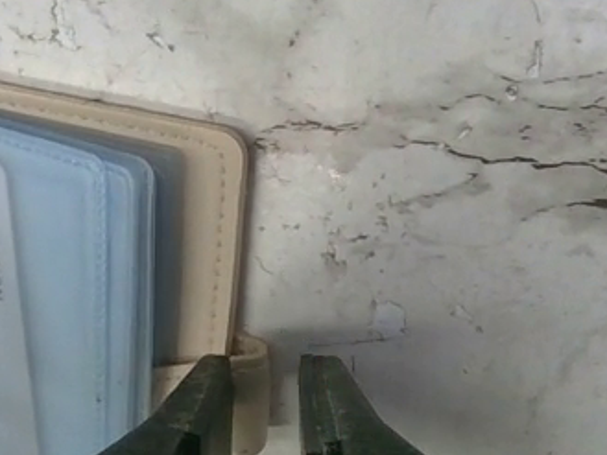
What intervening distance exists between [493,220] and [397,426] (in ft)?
0.154

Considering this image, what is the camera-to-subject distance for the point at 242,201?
145 millimetres

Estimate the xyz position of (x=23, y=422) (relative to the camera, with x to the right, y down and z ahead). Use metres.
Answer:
(-0.058, 0.040, 0.162)

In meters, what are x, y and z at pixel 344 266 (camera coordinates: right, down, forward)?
(0.007, 0.007, 0.145)

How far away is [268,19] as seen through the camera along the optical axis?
0.132 m

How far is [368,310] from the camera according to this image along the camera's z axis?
14.7cm

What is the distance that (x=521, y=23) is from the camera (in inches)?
4.76

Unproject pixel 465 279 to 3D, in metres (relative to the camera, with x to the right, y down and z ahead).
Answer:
(0.028, 0.009, 0.139)

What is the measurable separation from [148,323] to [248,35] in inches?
2.11

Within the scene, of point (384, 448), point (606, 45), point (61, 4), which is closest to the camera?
point (384, 448)

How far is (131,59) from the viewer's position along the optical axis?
142 millimetres

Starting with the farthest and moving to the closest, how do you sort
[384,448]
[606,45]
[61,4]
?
[61,4] → [606,45] → [384,448]

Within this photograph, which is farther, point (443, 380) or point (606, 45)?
point (443, 380)

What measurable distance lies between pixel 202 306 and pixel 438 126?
5.5 cm

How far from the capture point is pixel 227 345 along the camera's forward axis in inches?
5.99

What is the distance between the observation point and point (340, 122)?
13.5 cm

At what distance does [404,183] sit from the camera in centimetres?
13.6

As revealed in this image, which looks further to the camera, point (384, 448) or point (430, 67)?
point (430, 67)

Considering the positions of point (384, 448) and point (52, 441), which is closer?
point (384, 448)

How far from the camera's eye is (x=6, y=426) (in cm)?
16.4

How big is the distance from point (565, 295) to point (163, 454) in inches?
2.95

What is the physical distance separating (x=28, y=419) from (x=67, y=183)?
0.180ft

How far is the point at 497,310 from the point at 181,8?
2.94 inches
